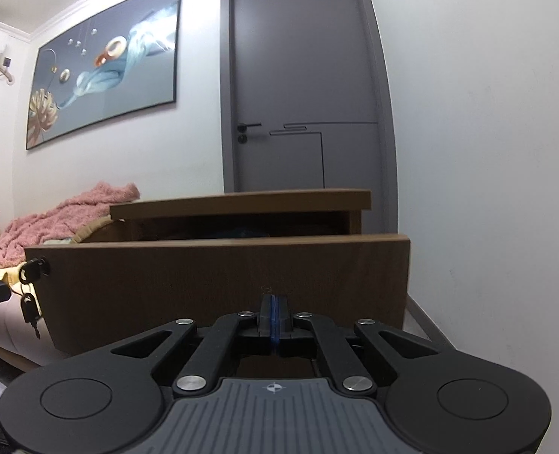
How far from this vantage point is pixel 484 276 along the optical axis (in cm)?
63.4

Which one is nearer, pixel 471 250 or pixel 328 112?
pixel 471 250

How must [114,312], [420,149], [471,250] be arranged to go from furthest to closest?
[420,149], [471,250], [114,312]

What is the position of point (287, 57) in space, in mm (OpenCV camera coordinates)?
(48, -974, 1421)

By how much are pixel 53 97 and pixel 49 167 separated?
1.850 ft

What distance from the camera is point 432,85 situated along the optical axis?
84.4 centimetres

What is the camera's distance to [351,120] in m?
1.46

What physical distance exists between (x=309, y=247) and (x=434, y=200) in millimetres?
1017

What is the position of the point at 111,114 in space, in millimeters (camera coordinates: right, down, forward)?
(-1064, -724, 1474)

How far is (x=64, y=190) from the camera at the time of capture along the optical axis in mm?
1594

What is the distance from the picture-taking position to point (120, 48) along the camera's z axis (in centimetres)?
139.5

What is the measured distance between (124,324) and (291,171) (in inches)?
54.60

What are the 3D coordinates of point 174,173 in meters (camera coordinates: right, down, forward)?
(-0.596, -0.310, 1.524)

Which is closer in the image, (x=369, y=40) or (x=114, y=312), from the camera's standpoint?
(x=114, y=312)

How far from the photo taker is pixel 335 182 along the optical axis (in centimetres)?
151.5

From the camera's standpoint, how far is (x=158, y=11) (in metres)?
1.34

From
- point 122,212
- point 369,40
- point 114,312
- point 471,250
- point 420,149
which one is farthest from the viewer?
point 369,40

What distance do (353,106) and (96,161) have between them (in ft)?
5.34

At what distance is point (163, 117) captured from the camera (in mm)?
1475

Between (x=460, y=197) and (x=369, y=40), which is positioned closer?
(x=460, y=197)

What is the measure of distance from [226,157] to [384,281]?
142.5 centimetres

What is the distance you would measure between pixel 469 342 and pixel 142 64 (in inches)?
83.48

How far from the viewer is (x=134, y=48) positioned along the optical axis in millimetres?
1390
